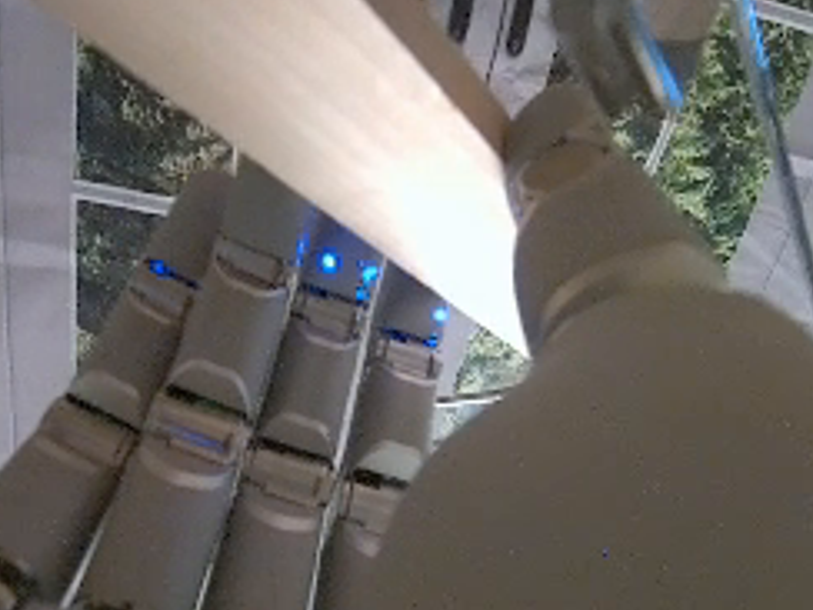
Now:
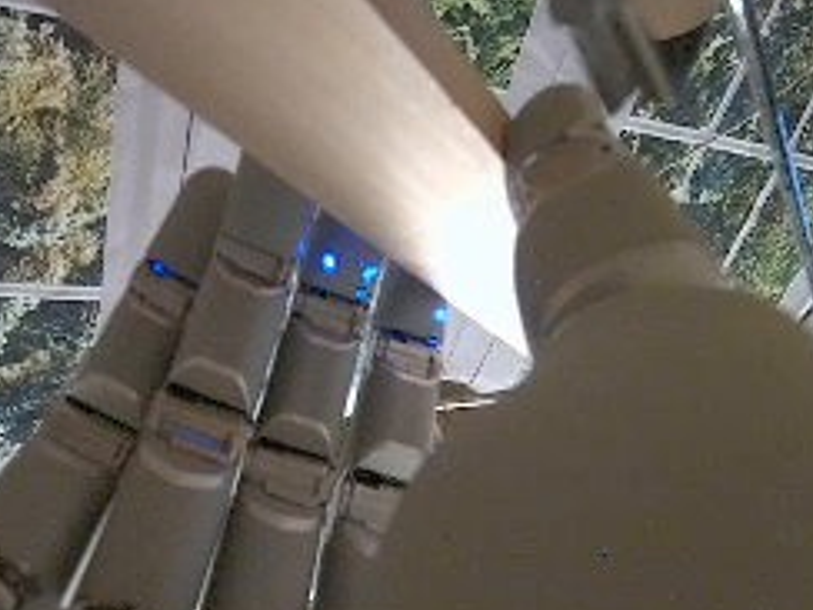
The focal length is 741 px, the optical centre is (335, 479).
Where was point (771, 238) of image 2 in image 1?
out of view
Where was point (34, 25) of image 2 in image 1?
hidden
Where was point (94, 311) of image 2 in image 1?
hidden
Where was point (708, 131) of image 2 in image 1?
out of view
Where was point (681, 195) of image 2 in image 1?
out of view
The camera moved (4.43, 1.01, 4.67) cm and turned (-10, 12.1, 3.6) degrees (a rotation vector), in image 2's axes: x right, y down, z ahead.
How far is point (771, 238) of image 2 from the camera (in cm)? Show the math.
In image 1: out of view, so can't triangulate
Estimated depth ≈ 91.7 cm
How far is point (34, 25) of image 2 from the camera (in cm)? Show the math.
In image 1: hidden, so can't triangulate
Estimated depth ≈ 48.6 cm
